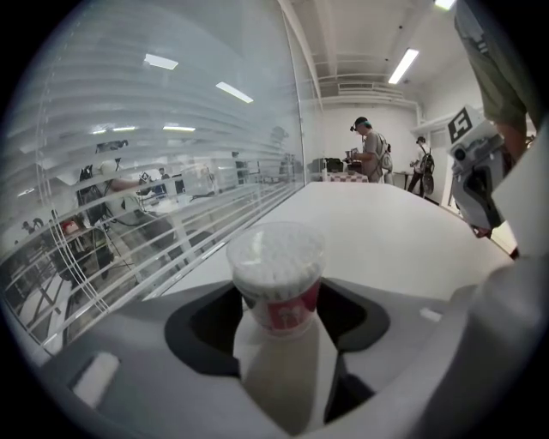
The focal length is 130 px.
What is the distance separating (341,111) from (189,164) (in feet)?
15.529

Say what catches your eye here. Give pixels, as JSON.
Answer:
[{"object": "red label band", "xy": [286, 314]}, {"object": "cotton swab container", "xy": [276, 279]}]

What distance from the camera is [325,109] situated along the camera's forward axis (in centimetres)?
312.7

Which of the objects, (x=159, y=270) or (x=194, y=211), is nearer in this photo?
(x=159, y=270)

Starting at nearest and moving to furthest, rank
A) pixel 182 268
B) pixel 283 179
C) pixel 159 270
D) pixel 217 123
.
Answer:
pixel 159 270
pixel 182 268
pixel 217 123
pixel 283 179

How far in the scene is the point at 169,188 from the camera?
155 millimetres

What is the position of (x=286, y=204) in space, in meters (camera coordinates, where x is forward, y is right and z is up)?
(0.509, 0.047, 0.055)

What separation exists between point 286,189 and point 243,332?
20.44 inches

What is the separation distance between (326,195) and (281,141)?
1.052ft

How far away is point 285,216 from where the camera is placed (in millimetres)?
393

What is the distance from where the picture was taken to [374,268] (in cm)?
15.9

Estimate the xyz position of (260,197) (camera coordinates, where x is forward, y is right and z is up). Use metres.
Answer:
(0.381, -0.044, 0.062)

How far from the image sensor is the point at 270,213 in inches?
16.77

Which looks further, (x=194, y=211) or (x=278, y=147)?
(x=278, y=147)

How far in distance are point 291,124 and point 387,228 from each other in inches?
23.68

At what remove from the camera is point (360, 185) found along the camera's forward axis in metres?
0.742

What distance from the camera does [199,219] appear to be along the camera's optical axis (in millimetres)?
207

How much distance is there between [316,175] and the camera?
1.276 meters
